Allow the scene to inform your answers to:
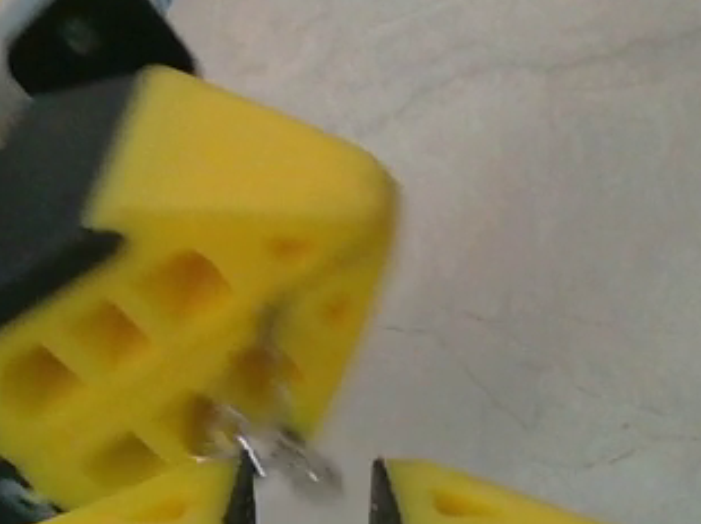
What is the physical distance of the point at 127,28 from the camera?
19.8 cm

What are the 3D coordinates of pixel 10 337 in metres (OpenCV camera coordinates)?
(-0.043, 0.009, 0.110)

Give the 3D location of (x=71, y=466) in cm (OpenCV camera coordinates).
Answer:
(-3.9, 2.8, 12.4)

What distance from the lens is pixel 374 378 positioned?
387mm

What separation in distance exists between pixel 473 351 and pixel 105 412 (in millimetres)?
247

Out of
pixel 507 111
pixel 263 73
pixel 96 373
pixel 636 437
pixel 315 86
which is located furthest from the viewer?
pixel 263 73

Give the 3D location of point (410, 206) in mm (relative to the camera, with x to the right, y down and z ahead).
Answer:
(26, -25, 400)

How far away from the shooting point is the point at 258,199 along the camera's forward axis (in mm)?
112

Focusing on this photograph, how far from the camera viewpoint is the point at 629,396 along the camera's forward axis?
300 millimetres

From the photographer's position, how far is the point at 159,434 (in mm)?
124

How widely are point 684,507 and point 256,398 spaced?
0.197 metres

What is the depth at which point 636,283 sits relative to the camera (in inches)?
12.18

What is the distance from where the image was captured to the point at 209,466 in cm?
8.8

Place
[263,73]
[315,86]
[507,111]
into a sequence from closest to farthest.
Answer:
[507,111]
[315,86]
[263,73]

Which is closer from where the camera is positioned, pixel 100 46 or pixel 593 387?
pixel 100 46

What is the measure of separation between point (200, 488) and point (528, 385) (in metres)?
0.259

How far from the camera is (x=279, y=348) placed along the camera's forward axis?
0.401 ft

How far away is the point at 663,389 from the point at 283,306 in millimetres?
208

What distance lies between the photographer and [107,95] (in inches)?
5.13

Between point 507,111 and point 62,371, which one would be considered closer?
point 62,371

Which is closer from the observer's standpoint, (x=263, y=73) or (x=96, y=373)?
(x=96, y=373)

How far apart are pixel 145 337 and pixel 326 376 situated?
2.6 cm

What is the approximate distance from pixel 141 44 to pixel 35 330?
10.8 centimetres
